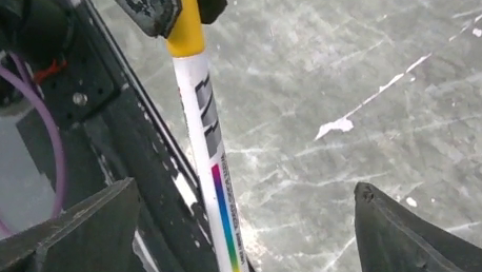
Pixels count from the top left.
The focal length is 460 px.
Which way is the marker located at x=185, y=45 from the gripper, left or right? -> Left.
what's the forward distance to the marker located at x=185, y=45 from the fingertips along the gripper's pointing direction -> 1.8 cm.
